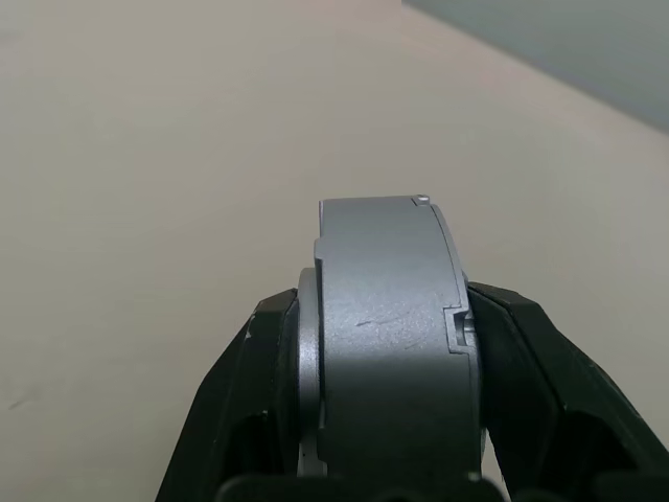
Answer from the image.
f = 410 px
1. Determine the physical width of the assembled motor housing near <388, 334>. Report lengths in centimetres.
Maybe 3.3 centimetres.
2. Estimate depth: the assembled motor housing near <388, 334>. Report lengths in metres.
It's roughly 0.077 metres from the lens.
